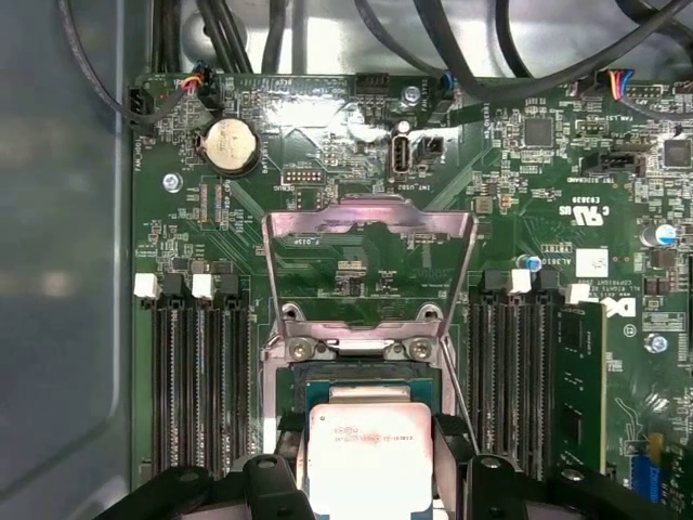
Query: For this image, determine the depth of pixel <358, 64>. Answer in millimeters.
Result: Approx. 186 millimeters.
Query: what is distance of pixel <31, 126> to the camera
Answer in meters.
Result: Approx. 0.116 meters.
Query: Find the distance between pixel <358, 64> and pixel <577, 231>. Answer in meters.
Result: Approx. 0.116 meters.
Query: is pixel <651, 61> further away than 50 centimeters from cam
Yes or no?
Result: No.
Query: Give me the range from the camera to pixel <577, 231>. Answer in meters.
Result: Approx. 0.174 meters.
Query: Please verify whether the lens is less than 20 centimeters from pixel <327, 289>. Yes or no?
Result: Yes.
